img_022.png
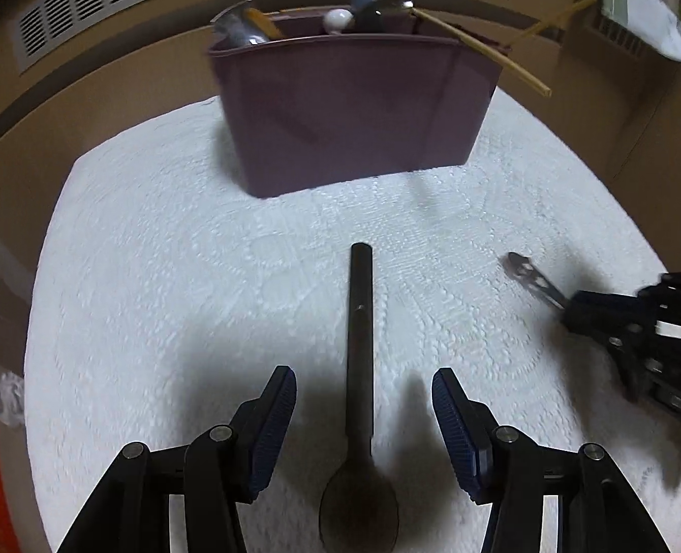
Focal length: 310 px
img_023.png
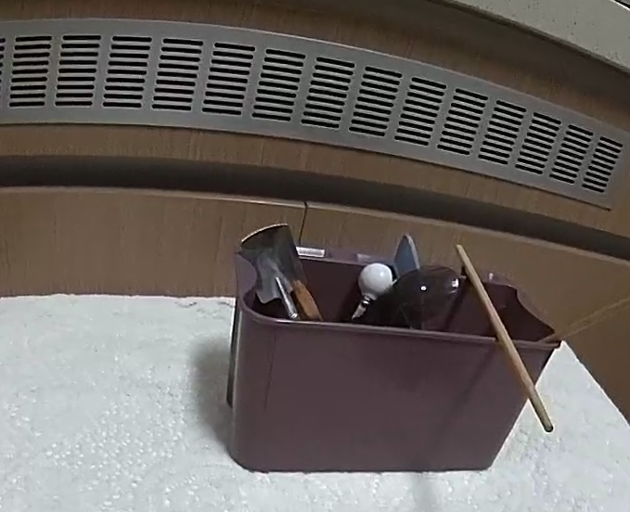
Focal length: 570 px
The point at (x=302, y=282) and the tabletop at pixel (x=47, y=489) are 188 millimeters apart.
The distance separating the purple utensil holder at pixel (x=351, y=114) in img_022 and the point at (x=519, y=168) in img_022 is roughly 164 millimeters.
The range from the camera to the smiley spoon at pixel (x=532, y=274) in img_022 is 170 millimeters.
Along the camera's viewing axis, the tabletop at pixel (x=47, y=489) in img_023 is 270 millimeters out.
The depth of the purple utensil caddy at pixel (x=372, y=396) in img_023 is 299 millimeters.
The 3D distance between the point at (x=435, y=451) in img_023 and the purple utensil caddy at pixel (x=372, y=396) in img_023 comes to 67 millimeters.
